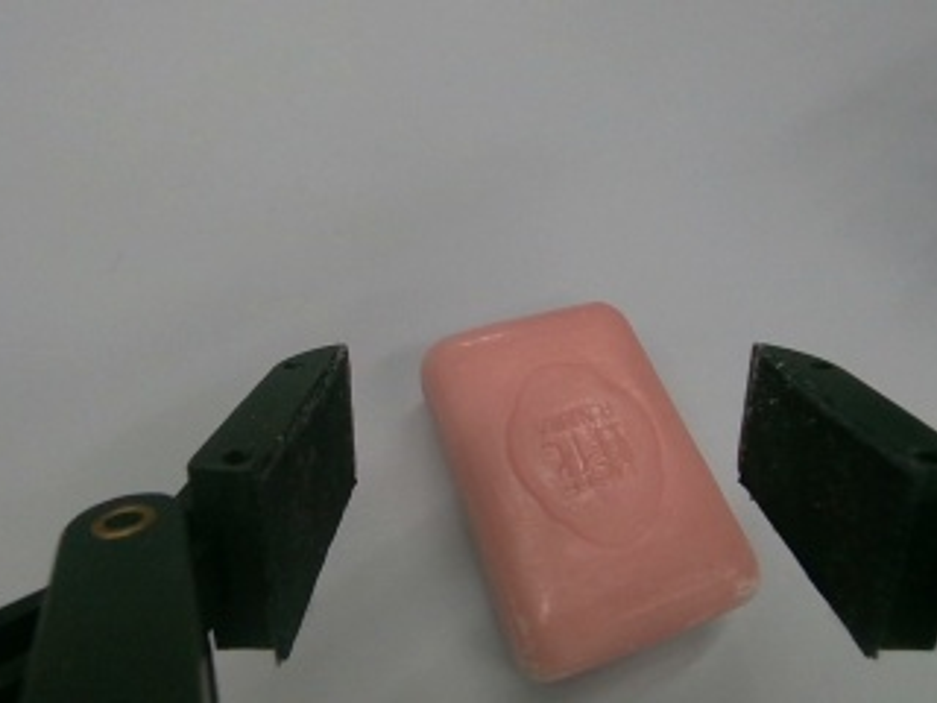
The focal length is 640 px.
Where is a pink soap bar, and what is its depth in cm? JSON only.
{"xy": [616, 552], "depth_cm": 12.4}
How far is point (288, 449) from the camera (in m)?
0.074
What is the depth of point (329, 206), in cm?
20.5
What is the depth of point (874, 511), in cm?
7.3
